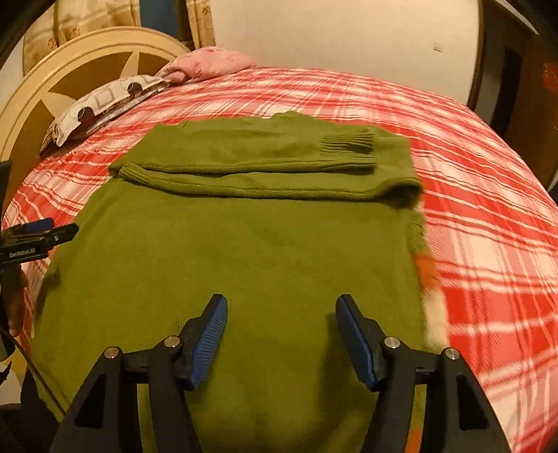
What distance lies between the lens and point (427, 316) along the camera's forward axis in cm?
11.0

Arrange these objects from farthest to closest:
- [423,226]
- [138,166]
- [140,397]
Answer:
[138,166] → [423,226] → [140,397]

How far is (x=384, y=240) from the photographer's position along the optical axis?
0.159 m

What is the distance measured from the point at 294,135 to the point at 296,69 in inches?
38.85

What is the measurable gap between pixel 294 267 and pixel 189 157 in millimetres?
203

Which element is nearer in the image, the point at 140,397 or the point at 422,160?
the point at 140,397

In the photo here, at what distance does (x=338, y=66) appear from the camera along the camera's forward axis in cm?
138.5

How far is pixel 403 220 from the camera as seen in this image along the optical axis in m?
0.172

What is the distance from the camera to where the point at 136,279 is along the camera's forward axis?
0.480 feet

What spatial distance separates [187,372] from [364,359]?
65mm

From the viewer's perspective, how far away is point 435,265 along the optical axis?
0.135 m

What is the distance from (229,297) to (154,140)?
0.316 m

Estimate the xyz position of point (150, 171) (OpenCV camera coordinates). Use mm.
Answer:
(-163, -72, 242)

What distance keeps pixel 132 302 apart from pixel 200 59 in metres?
1.250

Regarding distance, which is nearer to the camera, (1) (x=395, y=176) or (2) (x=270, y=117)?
(1) (x=395, y=176)

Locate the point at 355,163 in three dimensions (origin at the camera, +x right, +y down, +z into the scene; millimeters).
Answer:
(80, -68, 216)

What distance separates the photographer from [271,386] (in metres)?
0.097

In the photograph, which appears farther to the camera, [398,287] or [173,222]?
[173,222]

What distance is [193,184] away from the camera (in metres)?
0.218

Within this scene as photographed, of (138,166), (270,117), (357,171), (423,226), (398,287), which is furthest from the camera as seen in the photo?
(270,117)

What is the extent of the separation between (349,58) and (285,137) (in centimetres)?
171.0

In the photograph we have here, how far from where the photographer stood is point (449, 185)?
0.228 m

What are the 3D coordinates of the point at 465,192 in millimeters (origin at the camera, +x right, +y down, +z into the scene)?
(254, -53, 220)
